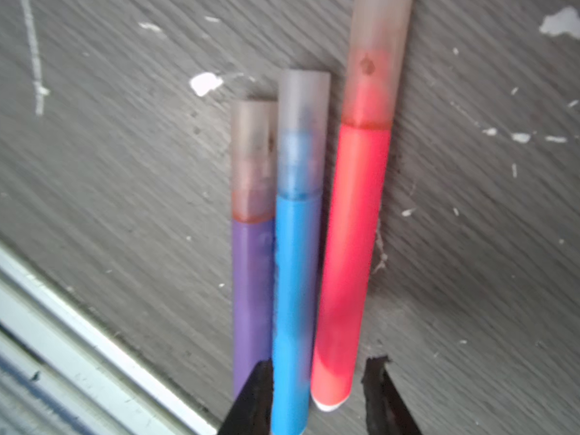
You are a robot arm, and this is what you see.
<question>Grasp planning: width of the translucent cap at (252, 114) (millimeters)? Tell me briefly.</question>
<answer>The translucent cap at (252, 114): about 13 millimeters.</answer>
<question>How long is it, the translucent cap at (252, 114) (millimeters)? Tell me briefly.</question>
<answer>I'd say 35 millimeters.</answer>
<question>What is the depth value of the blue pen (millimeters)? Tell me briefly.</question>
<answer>The depth is 92 millimeters.</answer>
